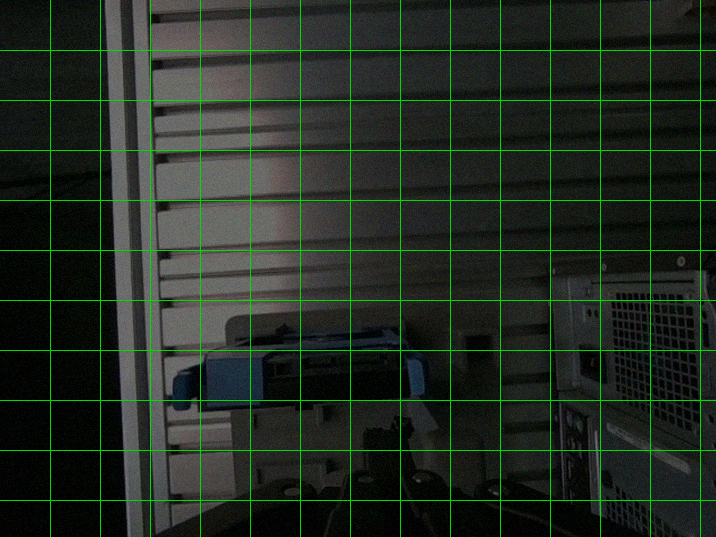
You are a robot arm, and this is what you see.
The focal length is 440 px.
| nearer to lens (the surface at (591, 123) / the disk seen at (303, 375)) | the disk seen at (303, 375) |
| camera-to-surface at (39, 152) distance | 45 inches |
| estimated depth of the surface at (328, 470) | 13 inches |
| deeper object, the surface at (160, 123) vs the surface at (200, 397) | the surface at (160, 123) |
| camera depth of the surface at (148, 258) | 14 inches |
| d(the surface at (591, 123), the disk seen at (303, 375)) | 13 inches |
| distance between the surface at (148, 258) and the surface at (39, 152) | 43 inches |
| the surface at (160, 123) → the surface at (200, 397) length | 10 inches |
